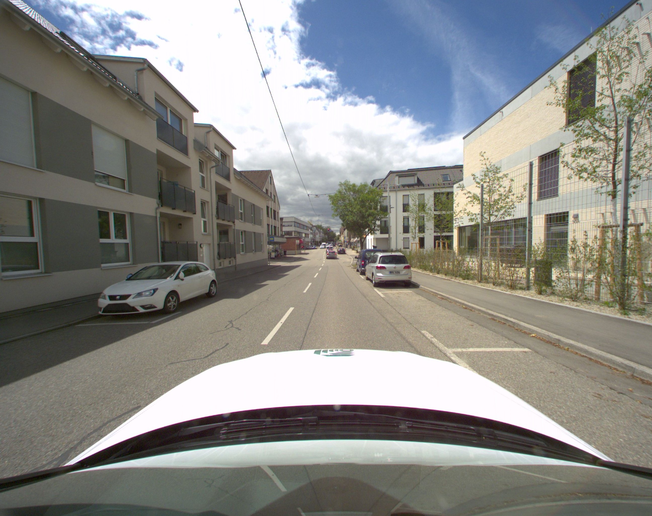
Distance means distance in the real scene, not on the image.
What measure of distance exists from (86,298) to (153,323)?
4.70 m

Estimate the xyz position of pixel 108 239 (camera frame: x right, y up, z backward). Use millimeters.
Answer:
(-8356, 646, -9177)

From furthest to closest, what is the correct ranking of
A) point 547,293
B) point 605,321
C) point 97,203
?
1. point 97,203
2. point 547,293
3. point 605,321

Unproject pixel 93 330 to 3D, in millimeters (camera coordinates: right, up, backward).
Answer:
(-5148, -1588, -5295)

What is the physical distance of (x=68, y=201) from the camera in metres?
7.62

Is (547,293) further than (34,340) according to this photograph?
Yes

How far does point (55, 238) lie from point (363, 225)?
19059 mm

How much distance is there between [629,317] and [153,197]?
1594 cm

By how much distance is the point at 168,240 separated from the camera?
568 inches

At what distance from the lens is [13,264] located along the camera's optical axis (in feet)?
21.2

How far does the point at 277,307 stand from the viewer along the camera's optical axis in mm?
7197

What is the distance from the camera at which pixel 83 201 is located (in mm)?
8056

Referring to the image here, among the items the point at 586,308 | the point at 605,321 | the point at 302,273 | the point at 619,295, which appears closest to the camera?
the point at 605,321

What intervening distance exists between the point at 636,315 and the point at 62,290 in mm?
14406

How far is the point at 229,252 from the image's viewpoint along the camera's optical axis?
18924 millimetres

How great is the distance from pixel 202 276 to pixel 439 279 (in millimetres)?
10623

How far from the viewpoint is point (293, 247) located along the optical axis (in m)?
60.3

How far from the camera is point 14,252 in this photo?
6574 millimetres

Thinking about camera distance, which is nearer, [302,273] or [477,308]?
[477,308]

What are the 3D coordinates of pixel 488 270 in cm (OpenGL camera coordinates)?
(596, -53, -922)

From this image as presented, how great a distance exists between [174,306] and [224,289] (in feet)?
13.9

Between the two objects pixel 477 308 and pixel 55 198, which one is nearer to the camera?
pixel 477 308

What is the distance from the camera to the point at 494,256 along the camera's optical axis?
30.2 ft
